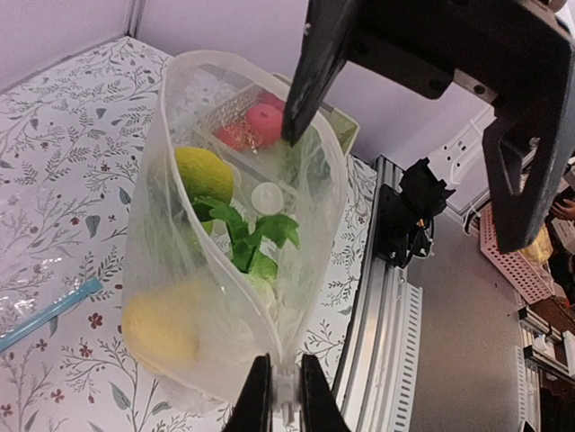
lens-to-point (x=524, y=267) distance ... 61.2 cm
point (x=314, y=317) distance from viewpoint ... 38.1 cm
depth of point (x=446, y=32) ... 10.0 cm
3D dist point (x=127, y=139) to point (x=105, y=393) ... 36.2 cm
point (x=105, y=393)/point (x=419, y=23) closer to camera ... point (x=419, y=23)
